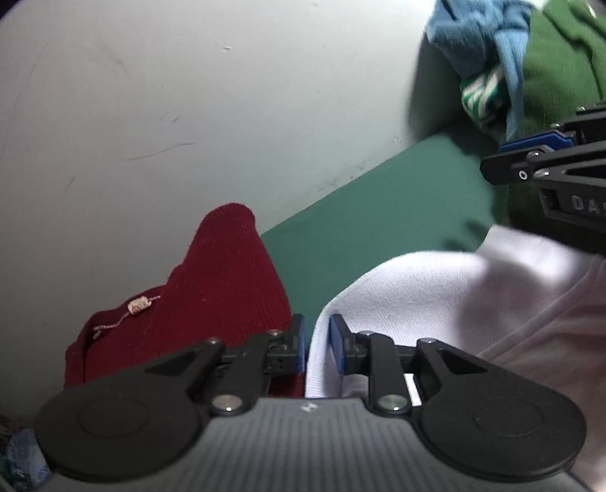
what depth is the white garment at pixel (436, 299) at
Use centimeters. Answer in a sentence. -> The white garment at pixel (436, 299) lies at roughly 15.1 cm from the camera.
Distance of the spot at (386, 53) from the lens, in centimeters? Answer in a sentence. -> From where the picture was taken, the spot at (386, 53) is about 21.7 cm away.
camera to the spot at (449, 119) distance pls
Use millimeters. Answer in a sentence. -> From where the picture was taken, the spot at (449, 119) is about 289 mm away.
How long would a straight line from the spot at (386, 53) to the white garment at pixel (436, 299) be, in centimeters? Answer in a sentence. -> In the real scene, the spot at (386, 53) and the white garment at pixel (436, 299) are separated by 22.9 cm, point to point.
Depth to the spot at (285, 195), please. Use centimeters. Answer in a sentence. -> The spot at (285, 195) appears at a camera distance of 27.5 cm.
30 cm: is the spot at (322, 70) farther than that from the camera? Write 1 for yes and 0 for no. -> 0
